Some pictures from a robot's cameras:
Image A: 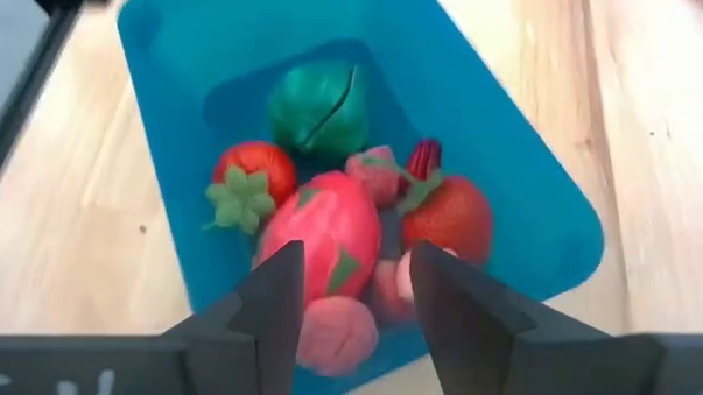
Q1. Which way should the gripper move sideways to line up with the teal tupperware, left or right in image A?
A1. left

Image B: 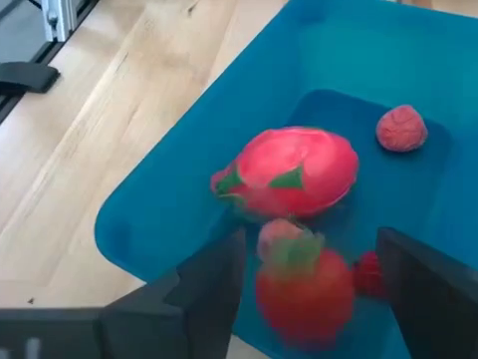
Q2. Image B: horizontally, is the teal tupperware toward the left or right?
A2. right

